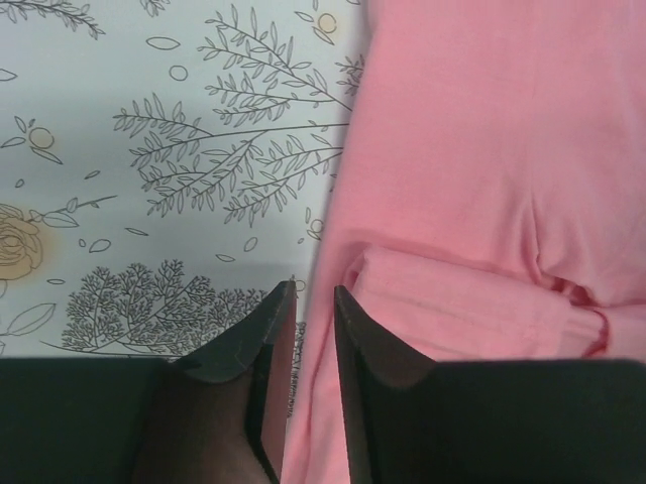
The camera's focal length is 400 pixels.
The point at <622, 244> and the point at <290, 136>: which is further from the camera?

Farther: the point at <622, 244>

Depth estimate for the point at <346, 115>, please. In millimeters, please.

The camera is 168 mm from the point at <346, 115>.

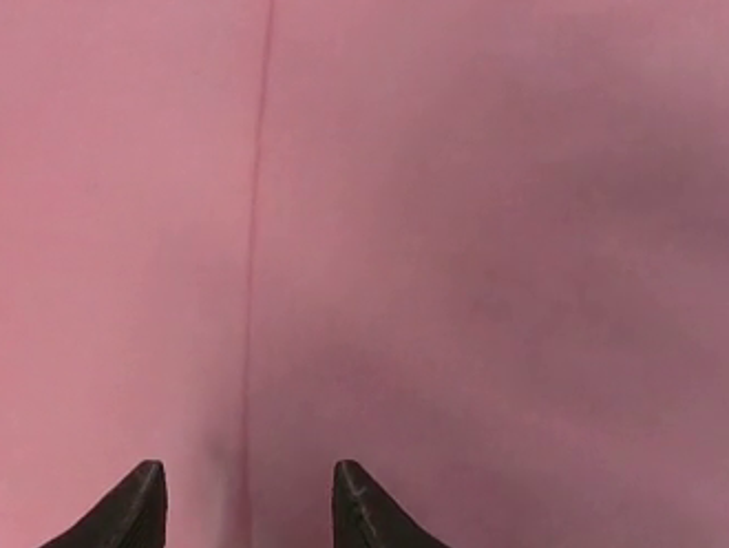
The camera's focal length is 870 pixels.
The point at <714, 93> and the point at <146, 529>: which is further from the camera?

Farther: the point at <714, 93>

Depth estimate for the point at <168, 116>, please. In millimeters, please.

The camera is 178 mm from the point at <168, 116>.

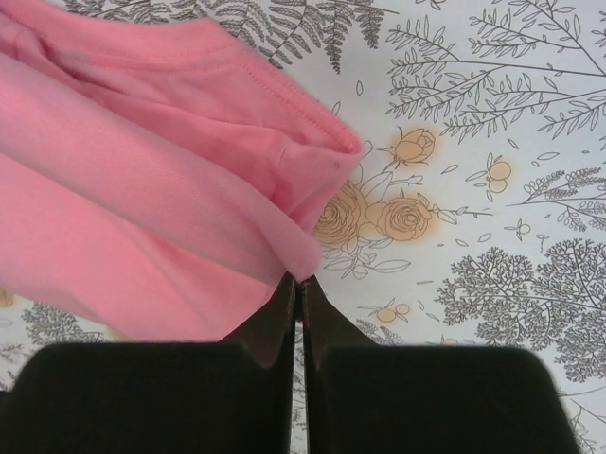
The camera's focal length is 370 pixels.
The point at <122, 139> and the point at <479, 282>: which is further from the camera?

Farther: the point at <479, 282>

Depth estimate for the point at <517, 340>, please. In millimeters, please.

The camera is 228 mm from the point at <517, 340>.

